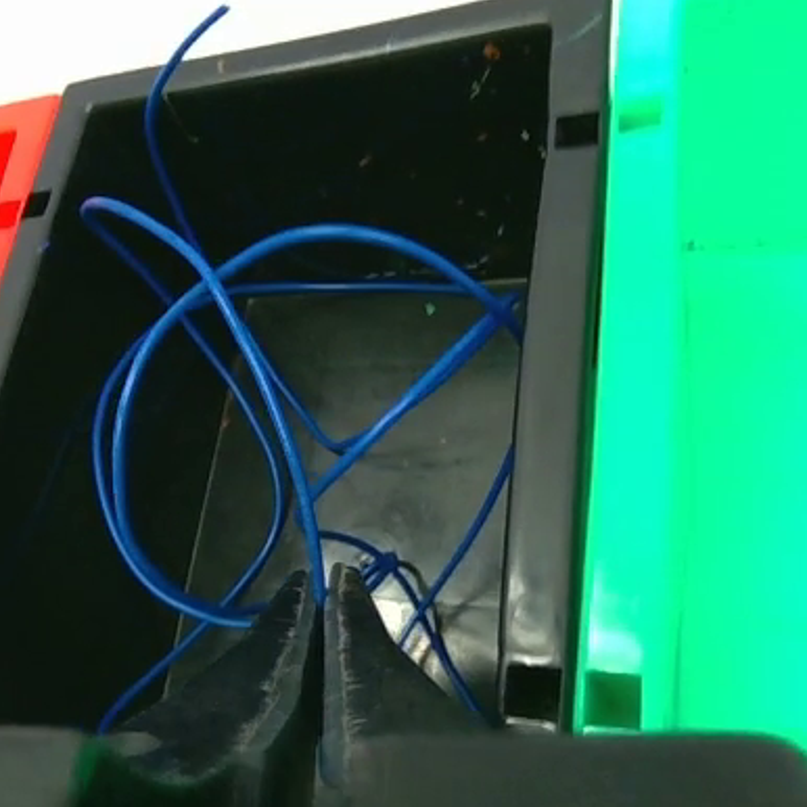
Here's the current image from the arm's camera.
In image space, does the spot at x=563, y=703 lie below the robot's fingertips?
Yes.
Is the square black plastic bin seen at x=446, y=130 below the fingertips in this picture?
No.
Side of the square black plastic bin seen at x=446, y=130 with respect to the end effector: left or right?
Right for the square black plastic bin seen at x=446, y=130.
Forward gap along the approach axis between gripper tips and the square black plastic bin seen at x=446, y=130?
About 0.082 m along the axis.
